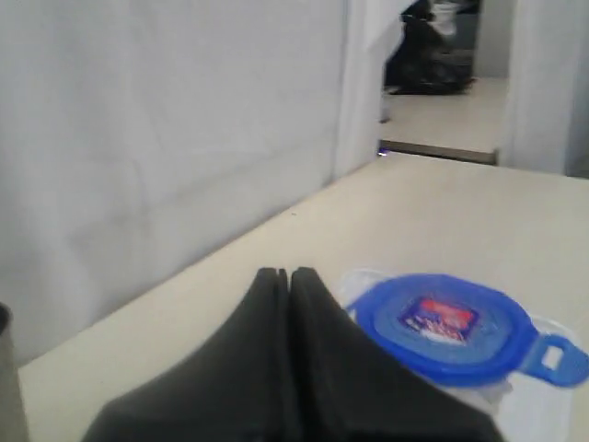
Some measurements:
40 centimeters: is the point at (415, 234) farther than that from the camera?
Yep
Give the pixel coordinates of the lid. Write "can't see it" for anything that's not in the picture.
(442, 324)
